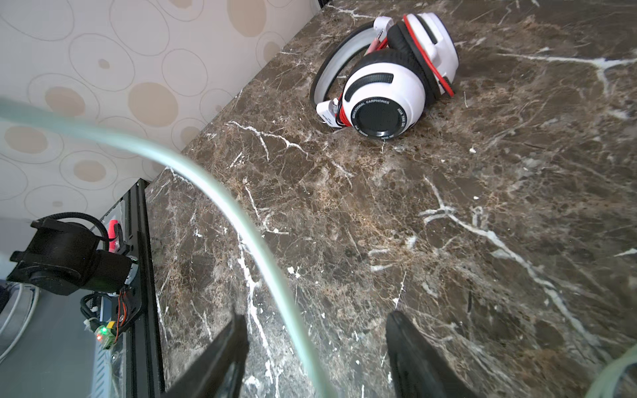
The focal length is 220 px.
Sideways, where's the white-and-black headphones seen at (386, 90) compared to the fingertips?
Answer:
Right 8 centimetres.
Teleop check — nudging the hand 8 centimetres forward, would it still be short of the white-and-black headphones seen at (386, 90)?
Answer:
Yes.
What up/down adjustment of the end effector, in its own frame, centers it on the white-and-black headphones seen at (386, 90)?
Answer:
Up 8 centimetres.
